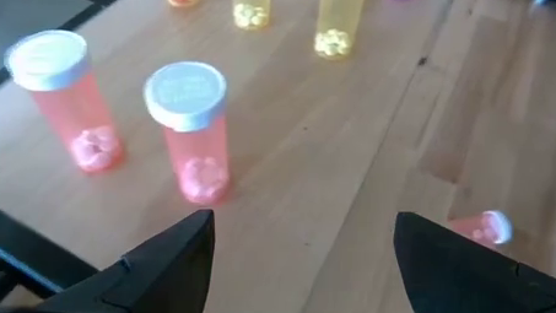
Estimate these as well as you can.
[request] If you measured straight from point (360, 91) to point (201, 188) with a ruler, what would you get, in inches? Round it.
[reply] Around 4 in
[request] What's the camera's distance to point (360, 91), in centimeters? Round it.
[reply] Around 22 cm
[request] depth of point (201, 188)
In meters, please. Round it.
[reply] Around 0.17 m
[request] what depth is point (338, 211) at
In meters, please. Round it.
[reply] Around 0.18 m
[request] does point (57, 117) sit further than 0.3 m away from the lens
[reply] No
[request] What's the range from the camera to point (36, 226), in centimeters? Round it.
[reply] Around 17 cm
